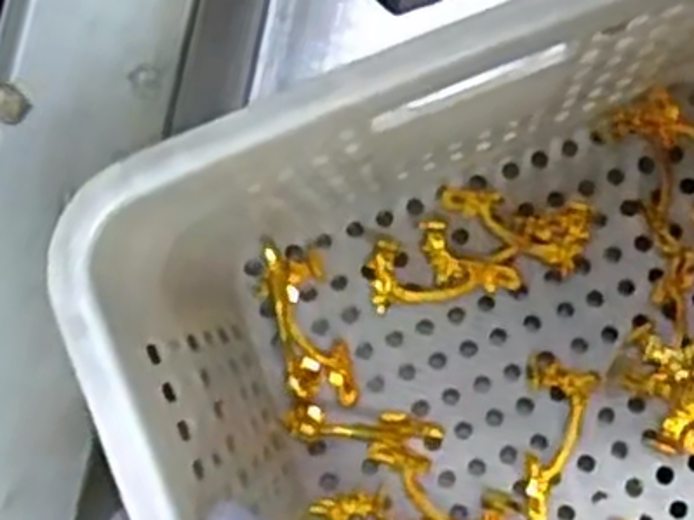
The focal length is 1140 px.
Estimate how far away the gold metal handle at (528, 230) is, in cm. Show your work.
Edges: (445, 190), (583, 256)
Actual span ≈ 9.0 cm
Span in pixels = √((583 − 445)² + (256 − 190)²) = 153 px
Depth = focal length × actual span / span in pixels = 1140 × 9.0 / 153 = 67.1 cm
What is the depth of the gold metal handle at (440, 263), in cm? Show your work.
Edges: (369, 289), (518, 268)
Actual span ≈ 8.9 cm
Span in pixels = √((518 − 369)² + (289 − 268)²) = 150 px
Depth = focal length × actual span / span in pixels = 1140 × 8.9 / 150 = 67.6 cm
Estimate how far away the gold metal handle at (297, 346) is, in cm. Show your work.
Edges: (298, 248), (338, 406)
Actual span ≈ 9.5 cm
Span in pixels = √((338 − 298)² + (406 − 248)²) = 163 px
Depth = focal length × actual span / span in pixels = 1140 × 9.5 / 163 = 66.4 cm
